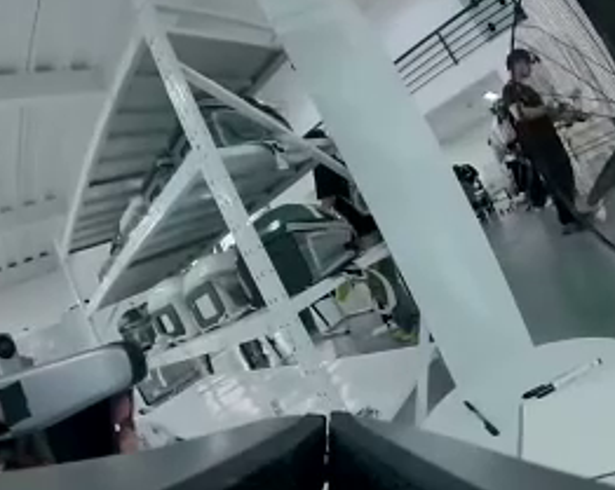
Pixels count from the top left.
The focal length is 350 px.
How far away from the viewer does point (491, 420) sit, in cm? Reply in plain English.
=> The range from the camera to point (491, 420) is 58.2cm.
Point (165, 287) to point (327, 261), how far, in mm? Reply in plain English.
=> The real-world distance between point (165, 287) and point (327, 261) is approximately 751mm.
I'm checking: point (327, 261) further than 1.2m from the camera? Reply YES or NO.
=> NO
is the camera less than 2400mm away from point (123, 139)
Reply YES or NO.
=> YES
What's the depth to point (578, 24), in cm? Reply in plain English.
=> Point (578, 24) is at a depth of 52.0cm.
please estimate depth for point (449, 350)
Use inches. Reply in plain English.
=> The camera sees point (449, 350) at a depth of 40.2in.
